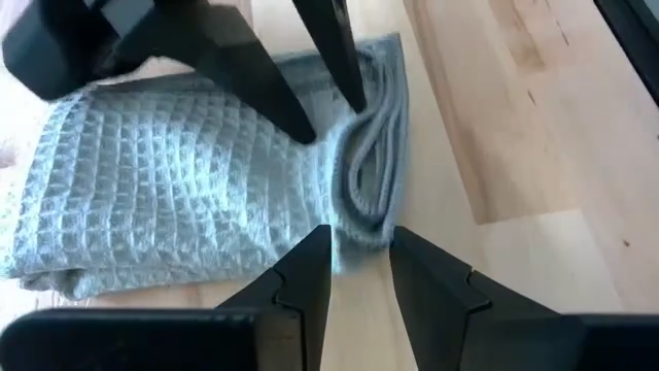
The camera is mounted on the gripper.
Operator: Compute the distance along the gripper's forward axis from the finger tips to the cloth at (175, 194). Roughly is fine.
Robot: 4 cm
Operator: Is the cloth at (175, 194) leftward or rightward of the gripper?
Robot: left
